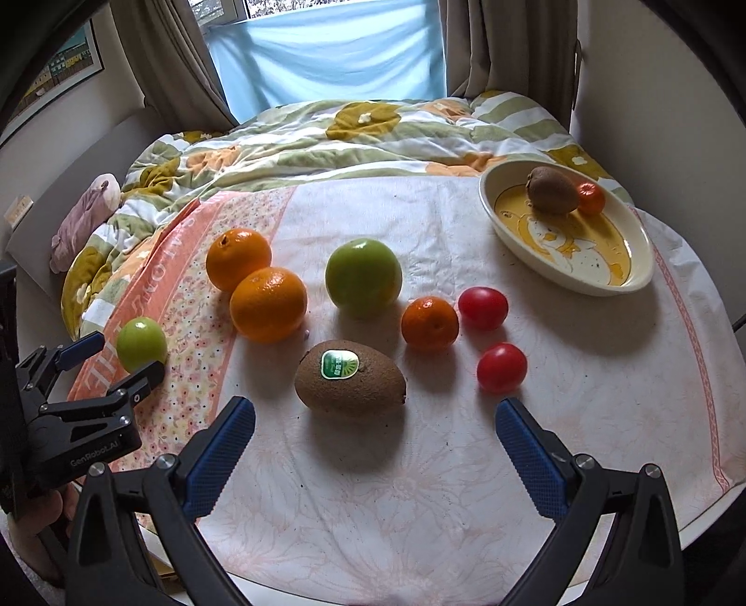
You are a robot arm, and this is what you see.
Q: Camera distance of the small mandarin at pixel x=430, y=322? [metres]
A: It's roughly 0.170 metres from the lens.
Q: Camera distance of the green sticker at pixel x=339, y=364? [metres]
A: It's roughly 0.153 metres from the lens.
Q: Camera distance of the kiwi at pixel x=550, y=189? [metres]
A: It's roughly 0.221 metres from the lens.
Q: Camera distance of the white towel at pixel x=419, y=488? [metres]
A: It's roughly 0.144 metres from the lens.
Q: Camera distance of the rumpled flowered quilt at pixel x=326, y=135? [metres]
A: It's roughly 0.781 metres from the lens.
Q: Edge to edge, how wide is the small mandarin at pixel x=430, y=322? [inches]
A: Around 1.5 inches across.
